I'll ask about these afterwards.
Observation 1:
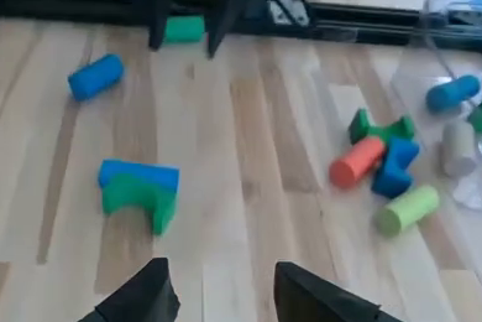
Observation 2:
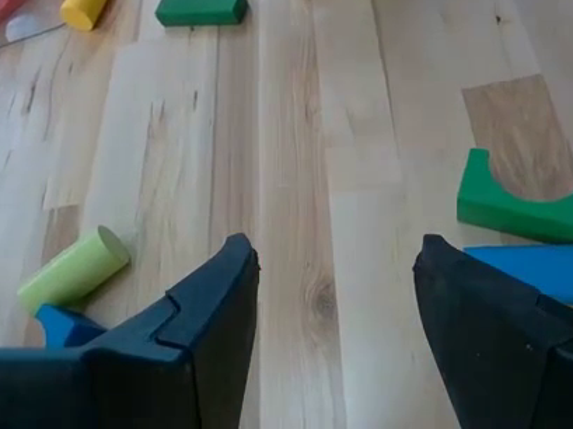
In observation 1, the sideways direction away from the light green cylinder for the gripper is left.
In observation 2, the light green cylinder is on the left.
